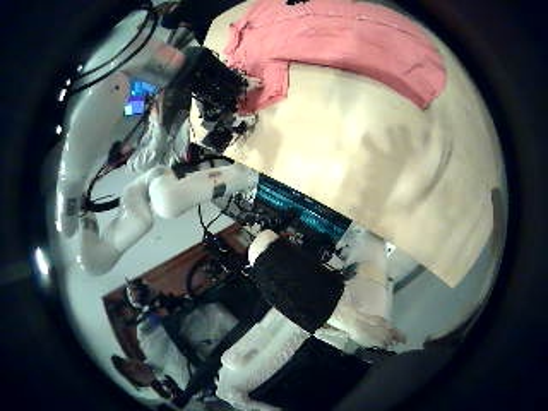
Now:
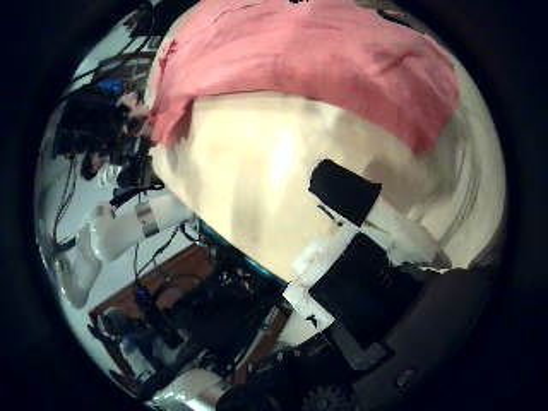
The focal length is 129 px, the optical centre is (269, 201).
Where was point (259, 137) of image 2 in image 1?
[340, 113]
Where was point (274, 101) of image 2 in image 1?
[349, 95]
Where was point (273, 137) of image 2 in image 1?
[349, 114]
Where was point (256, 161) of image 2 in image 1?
[337, 127]
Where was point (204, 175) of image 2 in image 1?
[288, 139]
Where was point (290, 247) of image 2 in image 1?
[357, 184]
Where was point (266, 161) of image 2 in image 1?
[345, 127]
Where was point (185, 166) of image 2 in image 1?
[265, 135]
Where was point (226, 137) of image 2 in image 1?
[315, 112]
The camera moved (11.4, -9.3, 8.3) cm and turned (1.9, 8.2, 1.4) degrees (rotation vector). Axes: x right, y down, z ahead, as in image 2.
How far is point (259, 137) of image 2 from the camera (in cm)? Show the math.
Same point in image 1: (340, 113)
Lens distortion: too large to triangulate
Estimated depth ~ 13.7 cm
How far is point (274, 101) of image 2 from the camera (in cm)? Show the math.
Same point in image 1: (349, 95)
Lens distortion: too large to triangulate
Estimated depth ~ 11.3 cm
